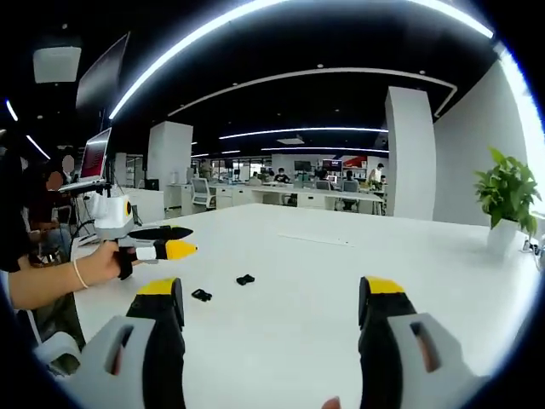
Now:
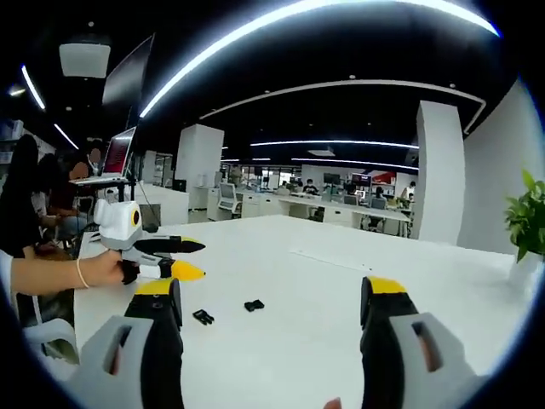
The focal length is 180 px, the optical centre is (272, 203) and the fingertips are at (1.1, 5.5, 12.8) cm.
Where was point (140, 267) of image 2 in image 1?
[137, 250]
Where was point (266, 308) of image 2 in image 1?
[257, 282]
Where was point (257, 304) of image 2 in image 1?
[248, 278]
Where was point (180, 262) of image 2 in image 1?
[173, 241]
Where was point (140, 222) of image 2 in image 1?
[133, 215]
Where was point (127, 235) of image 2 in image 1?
[122, 223]
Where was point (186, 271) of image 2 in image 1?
[179, 248]
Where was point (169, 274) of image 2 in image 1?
[164, 254]
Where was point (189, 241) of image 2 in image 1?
[178, 227]
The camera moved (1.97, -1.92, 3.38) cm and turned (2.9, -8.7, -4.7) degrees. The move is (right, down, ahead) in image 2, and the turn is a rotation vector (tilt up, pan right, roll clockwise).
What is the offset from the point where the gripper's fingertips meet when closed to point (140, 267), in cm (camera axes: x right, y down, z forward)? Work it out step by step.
Same point in image 1: (137, 250)
Lens distortion: too large to triangulate
Estimated depth ~ 20.7 cm
Right of the camera ~ -20.0 cm
Down from the camera ~ 9.8 cm
Offset = (right, down, depth) - fingertips = (-20.0, 9.8, 20.7) - (1.1, 5.5, 12.8) = (-21.1, 4.3, 7.9) cm
Is that point where the fingertips would close? no
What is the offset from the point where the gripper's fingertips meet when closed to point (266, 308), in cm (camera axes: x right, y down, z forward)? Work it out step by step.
Same point in image 1: (257, 282)
Lens distortion: too large to triangulate
Estimated depth ~ 26.7 cm
Right of the camera ~ -0.9 cm
Down from the camera ~ 17.8 cm
Offset = (right, down, depth) - fingertips = (-0.9, 17.8, 26.7) - (1.1, 5.5, 12.8) = (-2.0, 12.3, 13.9) cm
Is that point where the fingertips would close? no
